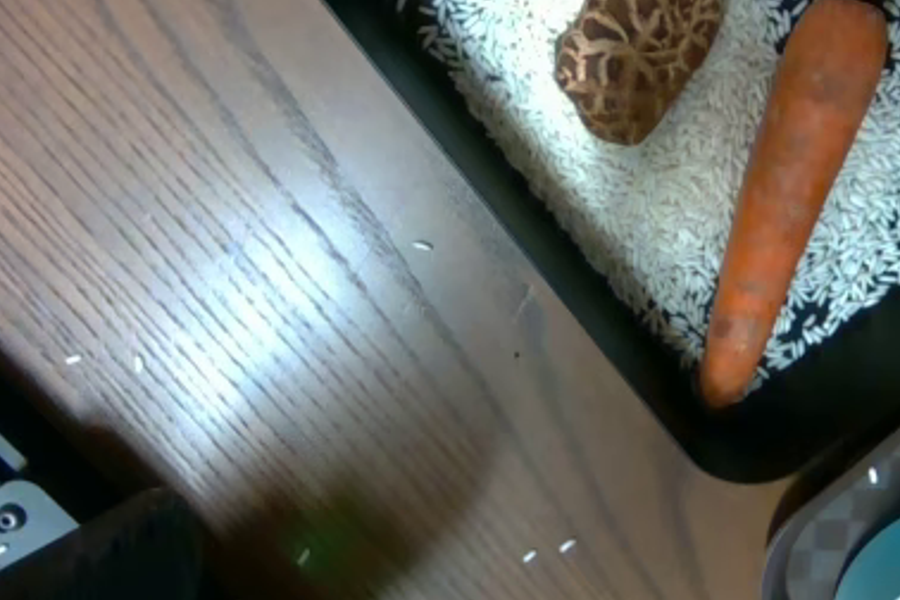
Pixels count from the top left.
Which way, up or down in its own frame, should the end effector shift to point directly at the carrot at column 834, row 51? up
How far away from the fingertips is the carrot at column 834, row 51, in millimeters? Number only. 174
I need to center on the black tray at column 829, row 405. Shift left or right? right
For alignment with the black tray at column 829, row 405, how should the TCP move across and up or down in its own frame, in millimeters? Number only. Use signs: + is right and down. [91, 89]
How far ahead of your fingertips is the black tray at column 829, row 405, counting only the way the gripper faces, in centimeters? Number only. 14.2
